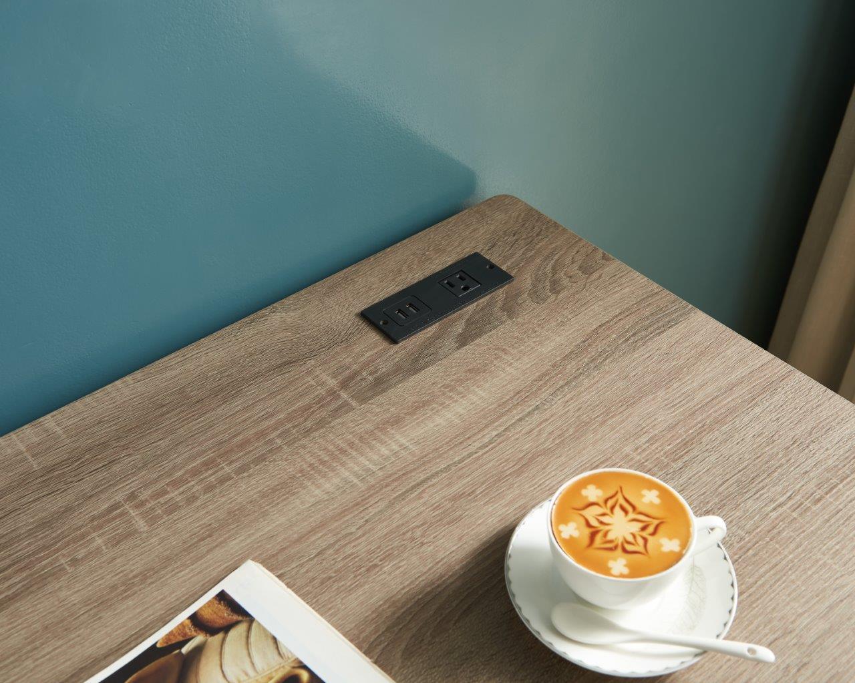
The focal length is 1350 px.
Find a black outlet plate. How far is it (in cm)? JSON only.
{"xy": [435, 298], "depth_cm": 113.4}
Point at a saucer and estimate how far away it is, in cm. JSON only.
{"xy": [662, 613], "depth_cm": 86.0}
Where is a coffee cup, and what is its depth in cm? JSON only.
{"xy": [625, 536], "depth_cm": 85.1}
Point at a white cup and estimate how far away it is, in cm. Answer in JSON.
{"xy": [637, 585], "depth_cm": 82.6}
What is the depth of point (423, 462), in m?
0.986
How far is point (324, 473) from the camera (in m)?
0.983
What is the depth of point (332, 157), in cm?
115.0
